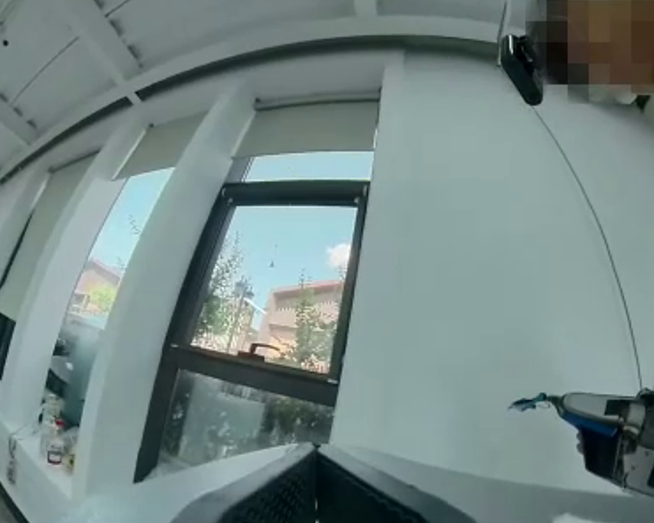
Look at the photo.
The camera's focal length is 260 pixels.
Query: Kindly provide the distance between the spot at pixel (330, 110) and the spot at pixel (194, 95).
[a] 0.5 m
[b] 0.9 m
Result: [b]
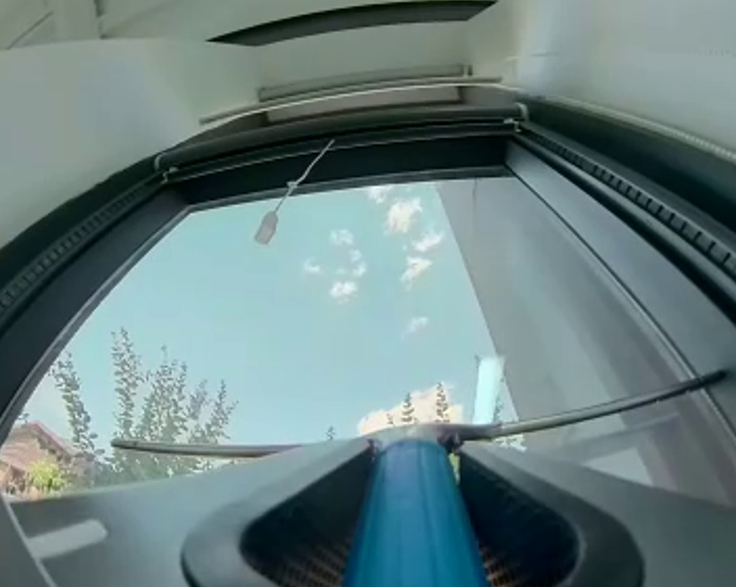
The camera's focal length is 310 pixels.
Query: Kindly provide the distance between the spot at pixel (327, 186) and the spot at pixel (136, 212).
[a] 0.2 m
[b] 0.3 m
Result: [b]
